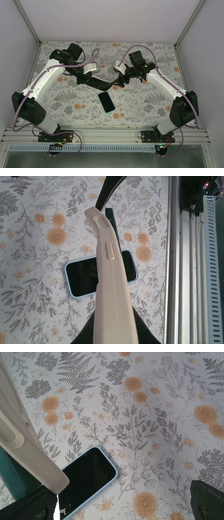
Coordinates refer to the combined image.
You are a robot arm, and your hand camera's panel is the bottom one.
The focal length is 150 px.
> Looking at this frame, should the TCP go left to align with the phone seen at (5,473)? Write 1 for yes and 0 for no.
1
